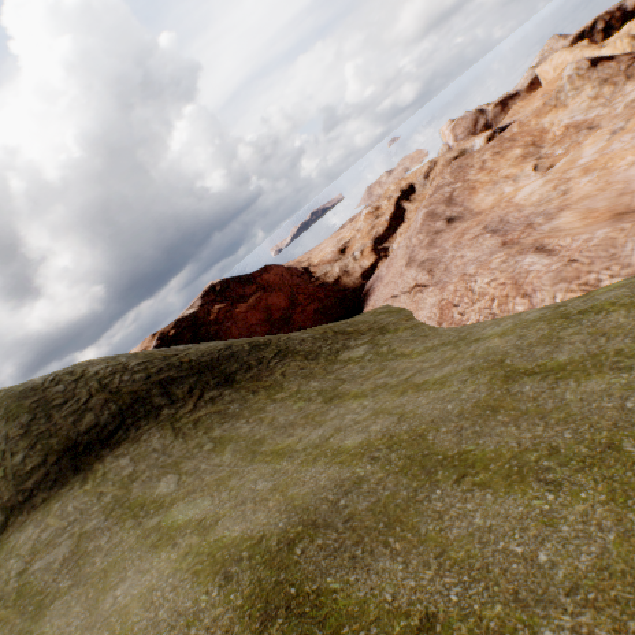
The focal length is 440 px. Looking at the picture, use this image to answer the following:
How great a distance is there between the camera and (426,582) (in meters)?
5.12

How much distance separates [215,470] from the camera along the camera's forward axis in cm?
1213

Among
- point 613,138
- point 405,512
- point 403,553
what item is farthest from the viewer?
point 613,138

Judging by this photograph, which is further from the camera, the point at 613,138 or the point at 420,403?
the point at 613,138

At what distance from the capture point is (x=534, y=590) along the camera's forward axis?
4.50m

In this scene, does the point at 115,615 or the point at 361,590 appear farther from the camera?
the point at 115,615

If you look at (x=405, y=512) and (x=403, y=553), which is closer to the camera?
(x=403, y=553)

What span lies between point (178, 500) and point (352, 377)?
699cm

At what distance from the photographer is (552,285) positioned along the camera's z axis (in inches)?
531

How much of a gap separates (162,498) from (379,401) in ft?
21.2

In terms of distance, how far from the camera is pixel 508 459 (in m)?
6.78

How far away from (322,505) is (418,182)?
5426cm

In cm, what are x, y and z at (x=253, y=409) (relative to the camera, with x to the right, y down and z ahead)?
(-234, 329, 1567)

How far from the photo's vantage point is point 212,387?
1758cm

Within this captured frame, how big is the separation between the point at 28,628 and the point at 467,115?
266 ft

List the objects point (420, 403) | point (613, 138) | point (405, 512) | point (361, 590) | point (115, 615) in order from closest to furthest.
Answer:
point (361, 590)
point (405, 512)
point (115, 615)
point (420, 403)
point (613, 138)

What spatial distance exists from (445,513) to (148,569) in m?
5.60

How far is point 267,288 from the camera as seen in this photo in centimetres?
3752

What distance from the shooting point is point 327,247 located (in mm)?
60546

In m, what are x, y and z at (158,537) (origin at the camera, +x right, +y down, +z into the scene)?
(-3.59, 4.89, 9.71)

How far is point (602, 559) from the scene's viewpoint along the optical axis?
4.53 m

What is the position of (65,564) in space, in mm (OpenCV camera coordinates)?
(-6292, 6120, 10614)

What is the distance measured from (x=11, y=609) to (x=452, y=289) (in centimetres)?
1690
